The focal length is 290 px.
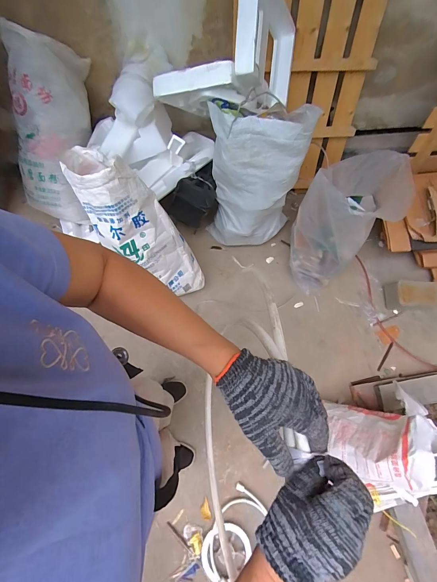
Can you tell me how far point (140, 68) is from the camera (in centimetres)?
99.9

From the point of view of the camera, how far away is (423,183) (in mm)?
1280

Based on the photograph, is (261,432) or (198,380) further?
(198,380)

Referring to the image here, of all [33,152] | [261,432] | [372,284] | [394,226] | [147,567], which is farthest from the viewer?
[372,284]

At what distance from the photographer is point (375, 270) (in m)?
1.432

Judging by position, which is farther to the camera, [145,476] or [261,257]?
[261,257]

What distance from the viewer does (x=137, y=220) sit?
930 mm

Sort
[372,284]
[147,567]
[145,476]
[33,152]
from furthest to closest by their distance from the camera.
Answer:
[372,284]
[33,152]
[147,567]
[145,476]

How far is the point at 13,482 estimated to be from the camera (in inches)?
6.11

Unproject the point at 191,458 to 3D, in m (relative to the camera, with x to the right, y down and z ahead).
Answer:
(-0.103, 0.632, 1.101)

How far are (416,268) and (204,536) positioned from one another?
1.409 m

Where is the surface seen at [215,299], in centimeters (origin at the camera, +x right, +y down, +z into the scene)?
(-1.4, 3.8, 137.0)

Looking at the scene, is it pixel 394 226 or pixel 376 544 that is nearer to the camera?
pixel 376 544

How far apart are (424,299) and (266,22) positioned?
1.234 m

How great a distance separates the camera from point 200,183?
46.99 inches

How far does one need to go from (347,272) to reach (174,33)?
3.918 feet

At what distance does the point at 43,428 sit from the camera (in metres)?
0.180

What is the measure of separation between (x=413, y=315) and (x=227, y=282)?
0.852 m

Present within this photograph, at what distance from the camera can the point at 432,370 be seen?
120.2 cm

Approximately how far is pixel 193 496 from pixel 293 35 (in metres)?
1.734

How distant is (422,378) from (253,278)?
77.1cm

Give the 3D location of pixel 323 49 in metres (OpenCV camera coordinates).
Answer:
(0.403, -0.932, 1.123)

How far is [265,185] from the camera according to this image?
104.6cm
